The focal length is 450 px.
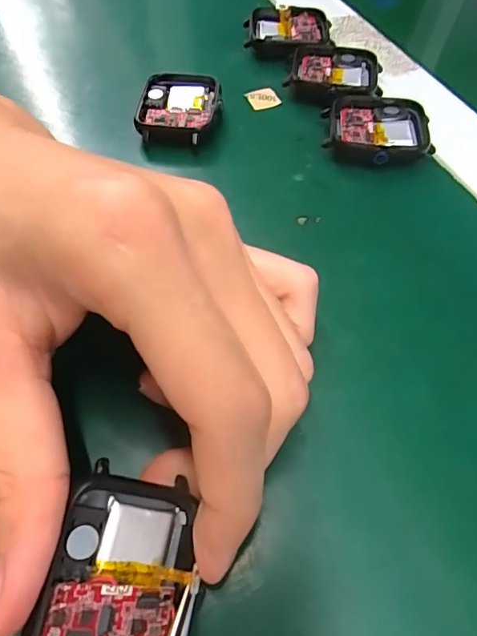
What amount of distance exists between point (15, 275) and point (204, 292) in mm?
47

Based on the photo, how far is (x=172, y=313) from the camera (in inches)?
3.70

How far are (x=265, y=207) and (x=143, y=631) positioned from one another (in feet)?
0.52

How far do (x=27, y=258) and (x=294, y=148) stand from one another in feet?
0.49

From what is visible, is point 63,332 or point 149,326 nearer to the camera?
point 149,326

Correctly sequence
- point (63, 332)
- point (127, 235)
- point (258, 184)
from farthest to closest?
point (258, 184) → point (63, 332) → point (127, 235)

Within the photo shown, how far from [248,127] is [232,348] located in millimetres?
164

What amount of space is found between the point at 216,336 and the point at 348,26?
262 millimetres

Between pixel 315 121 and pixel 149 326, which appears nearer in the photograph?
pixel 149 326

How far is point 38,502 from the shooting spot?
0.09 m

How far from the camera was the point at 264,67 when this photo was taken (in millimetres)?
250

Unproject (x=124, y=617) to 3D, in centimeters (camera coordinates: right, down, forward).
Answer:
(-2.7, 7.0, 10.4)

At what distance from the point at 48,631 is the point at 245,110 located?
227 mm

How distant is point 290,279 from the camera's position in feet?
0.49

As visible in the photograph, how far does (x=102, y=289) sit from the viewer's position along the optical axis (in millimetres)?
93

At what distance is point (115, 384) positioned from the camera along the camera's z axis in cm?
13.9

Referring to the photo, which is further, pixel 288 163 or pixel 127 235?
pixel 288 163

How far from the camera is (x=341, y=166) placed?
0.21 metres

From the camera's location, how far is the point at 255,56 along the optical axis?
25.4 cm

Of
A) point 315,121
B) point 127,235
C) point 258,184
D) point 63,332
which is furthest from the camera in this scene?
point 315,121

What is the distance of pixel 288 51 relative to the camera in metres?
0.25

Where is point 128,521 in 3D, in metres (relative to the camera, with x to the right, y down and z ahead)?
(-0.027, 0.050, 0.109)

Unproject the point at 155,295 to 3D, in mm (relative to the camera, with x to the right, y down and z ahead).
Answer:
(-17, -4, 93)
